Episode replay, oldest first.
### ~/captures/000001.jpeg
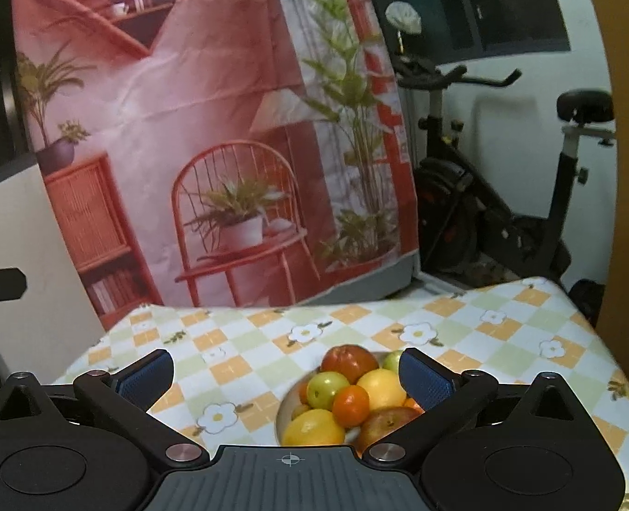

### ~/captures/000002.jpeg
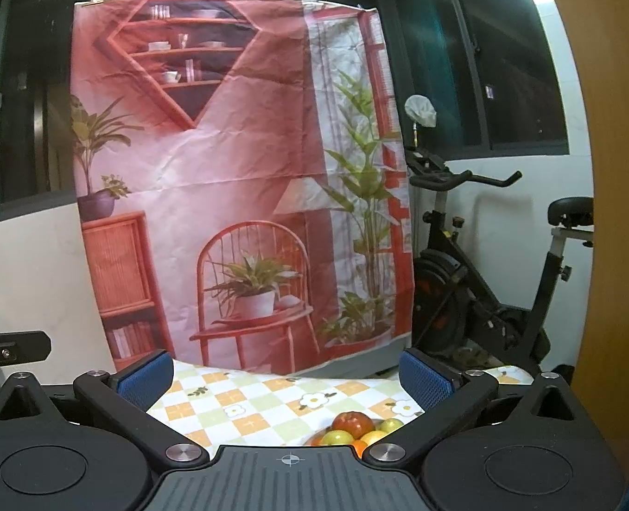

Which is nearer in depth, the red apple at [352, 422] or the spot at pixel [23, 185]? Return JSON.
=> {"estimate": "red apple at [352, 422]"}
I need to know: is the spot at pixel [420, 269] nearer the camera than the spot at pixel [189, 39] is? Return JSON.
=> {"estimate": false}
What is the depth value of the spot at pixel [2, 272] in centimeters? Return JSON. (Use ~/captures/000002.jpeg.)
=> {"estimate_cm": 95.6}
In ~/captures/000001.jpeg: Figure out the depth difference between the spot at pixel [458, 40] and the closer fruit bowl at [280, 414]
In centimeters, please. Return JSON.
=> {"estimate_cm": 100.9}
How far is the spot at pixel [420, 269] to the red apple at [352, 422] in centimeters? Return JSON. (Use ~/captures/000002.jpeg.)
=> {"estimate_cm": 119.8}
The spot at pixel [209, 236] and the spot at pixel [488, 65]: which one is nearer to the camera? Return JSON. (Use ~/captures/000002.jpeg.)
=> {"estimate": "spot at pixel [209, 236]"}
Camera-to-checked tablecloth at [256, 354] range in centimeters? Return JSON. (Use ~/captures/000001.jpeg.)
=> {"estimate_cm": 52.5}
